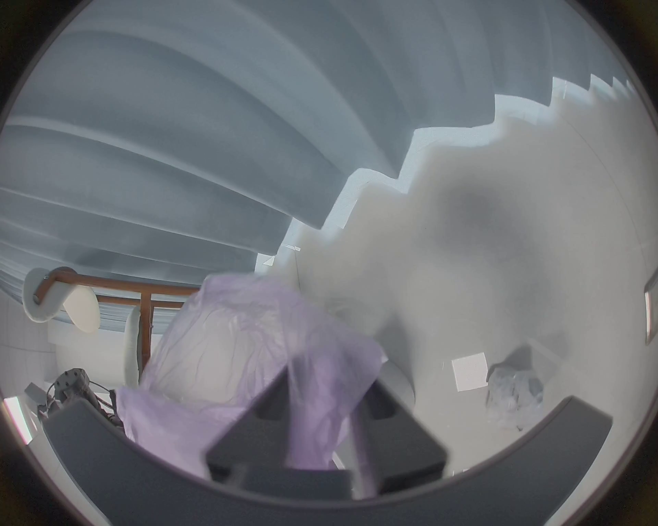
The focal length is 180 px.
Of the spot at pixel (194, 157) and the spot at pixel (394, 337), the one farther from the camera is the spot at pixel (394, 337).
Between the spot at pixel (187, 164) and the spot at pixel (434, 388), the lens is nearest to the spot at pixel (187, 164).
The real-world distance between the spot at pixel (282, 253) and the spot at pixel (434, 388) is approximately 48.5 centimetres.
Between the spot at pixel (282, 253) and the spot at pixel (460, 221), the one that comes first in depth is the spot at pixel (460, 221).
